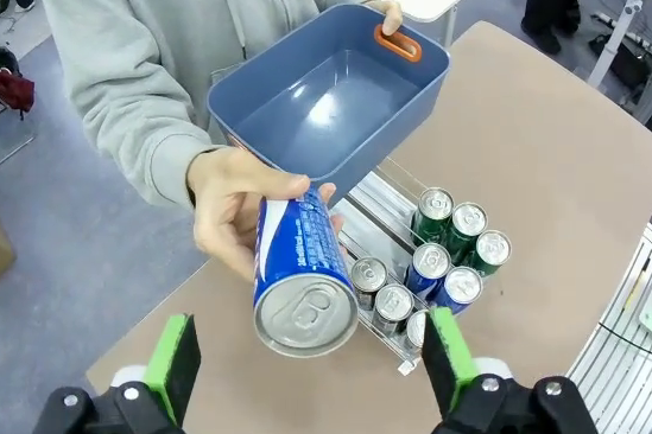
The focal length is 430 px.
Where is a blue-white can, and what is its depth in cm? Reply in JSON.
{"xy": [303, 275], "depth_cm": 20.5}
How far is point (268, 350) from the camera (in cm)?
65.3
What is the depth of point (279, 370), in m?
0.636
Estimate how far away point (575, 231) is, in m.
0.692
